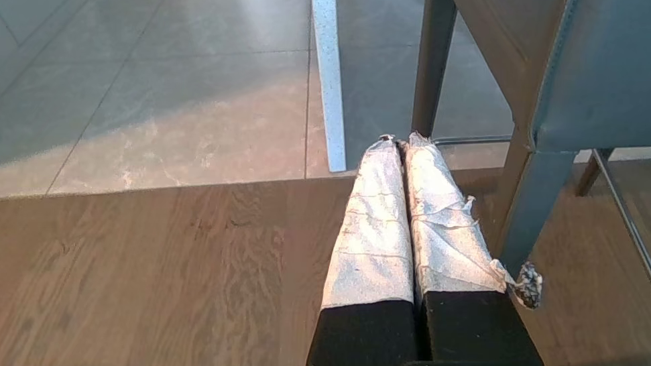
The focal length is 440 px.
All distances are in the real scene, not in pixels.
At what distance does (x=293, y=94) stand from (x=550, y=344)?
0.90 metres

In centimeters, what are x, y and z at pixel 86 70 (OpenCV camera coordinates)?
(-75.2, -35.8, 142.8)

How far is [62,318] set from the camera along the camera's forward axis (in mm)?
836

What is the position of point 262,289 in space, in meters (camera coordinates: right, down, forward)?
(-0.117, 0.201, 0.838)

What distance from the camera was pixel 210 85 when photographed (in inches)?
52.32

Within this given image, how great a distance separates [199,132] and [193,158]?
0.10 meters

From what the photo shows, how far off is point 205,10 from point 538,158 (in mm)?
1637

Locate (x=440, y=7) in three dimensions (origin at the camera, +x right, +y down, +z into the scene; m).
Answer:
(0.168, -0.256, 0.619)

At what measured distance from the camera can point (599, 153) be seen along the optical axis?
0.83 meters

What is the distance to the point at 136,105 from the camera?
1.28m

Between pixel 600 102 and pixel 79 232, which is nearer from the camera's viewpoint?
pixel 600 102

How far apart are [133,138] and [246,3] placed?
2.658 ft

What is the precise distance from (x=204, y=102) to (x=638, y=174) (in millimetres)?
1141

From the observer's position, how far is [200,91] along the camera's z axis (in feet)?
4.30

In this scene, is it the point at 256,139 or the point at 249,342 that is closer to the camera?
the point at 249,342

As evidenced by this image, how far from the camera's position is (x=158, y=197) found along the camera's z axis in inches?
40.13

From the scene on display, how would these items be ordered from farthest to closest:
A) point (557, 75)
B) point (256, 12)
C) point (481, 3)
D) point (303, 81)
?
1. point (256, 12)
2. point (303, 81)
3. point (481, 3)
4. point (557, 75)

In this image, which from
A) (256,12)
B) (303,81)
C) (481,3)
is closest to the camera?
(481,3)

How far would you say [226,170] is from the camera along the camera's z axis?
1064 mm

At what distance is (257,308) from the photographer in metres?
0.81

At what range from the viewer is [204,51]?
1.46 metres

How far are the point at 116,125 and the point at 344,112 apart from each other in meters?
0.62

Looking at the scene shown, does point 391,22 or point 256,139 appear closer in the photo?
point 256,139
